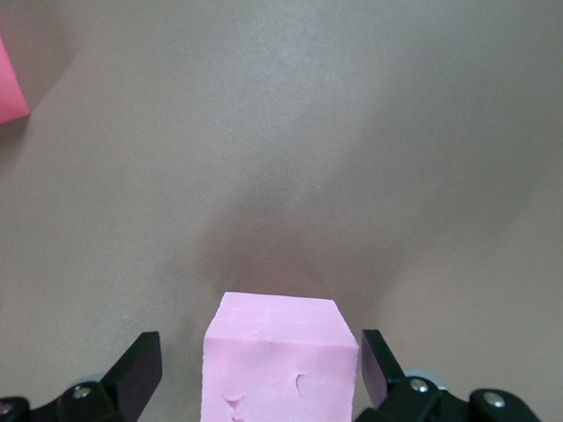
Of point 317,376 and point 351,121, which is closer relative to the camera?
point 317,376

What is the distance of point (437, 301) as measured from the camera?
0.647ft

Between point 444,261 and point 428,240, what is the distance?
0.02 m

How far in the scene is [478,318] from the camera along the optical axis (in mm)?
199

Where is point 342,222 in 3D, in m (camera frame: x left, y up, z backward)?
(-0.033, -0.006, -0.192)

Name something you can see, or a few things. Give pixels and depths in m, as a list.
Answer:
- pink block [280, 360]: 0.133 m

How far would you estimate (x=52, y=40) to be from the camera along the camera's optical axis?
181 millimetres

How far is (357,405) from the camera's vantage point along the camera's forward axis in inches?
7.86

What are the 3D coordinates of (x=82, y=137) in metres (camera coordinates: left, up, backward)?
(0.110, 0.041, -0.185)

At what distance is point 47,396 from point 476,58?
31.0 centimetres

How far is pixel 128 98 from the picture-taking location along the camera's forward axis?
7.26 inches

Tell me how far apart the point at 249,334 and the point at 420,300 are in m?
0.11

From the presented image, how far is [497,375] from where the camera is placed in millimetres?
201

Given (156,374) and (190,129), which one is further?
(190,129)

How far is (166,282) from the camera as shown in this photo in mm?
191

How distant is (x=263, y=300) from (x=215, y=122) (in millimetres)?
100

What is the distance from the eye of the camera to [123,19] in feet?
0.60
